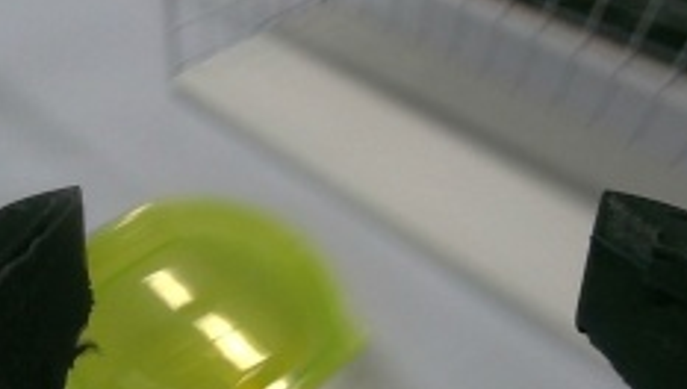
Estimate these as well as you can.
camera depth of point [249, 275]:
24.1 centimetres
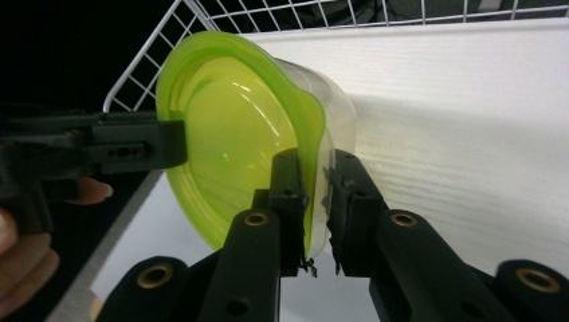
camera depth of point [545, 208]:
27.3 centimetres
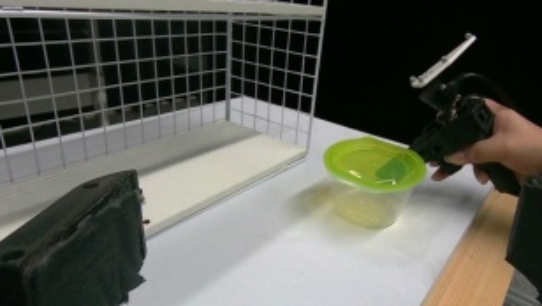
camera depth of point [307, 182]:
47.8 centimetres
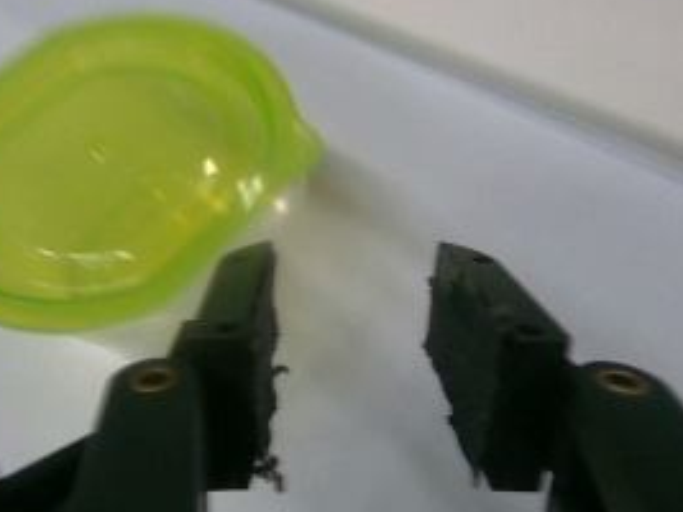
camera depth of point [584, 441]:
6.5 centimetres
